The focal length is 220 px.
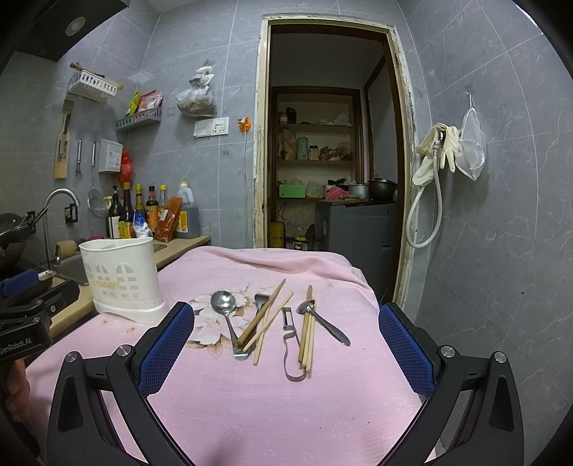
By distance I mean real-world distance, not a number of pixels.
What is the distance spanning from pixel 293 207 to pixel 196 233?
53.58 inches

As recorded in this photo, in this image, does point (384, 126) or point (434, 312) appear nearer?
point (434, 312)

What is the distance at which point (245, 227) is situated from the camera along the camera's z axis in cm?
97.7

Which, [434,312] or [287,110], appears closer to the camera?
[434,312]

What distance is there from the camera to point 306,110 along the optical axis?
208.3cm

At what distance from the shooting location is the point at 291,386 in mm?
192

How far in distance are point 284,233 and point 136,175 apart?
4.573ft

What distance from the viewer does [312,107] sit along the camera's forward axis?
2.071m

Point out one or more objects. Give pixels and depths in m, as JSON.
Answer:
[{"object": "white holder", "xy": [121, 274], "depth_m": 0.269}]

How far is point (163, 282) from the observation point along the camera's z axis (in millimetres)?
443

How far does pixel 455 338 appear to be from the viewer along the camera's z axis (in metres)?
0.619

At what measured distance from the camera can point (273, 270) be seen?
53.2 cm

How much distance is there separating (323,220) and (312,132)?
1200 millimetres

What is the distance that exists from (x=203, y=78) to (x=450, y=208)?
123.5 centimetres

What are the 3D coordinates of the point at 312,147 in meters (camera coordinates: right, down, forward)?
(0.292, -0.958, 2.141)

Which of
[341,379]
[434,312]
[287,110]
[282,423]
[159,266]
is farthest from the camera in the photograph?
[287,110]

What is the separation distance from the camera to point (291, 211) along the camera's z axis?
2183mm

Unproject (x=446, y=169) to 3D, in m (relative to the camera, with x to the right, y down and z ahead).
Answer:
(0.709, -0.305, 0.737)
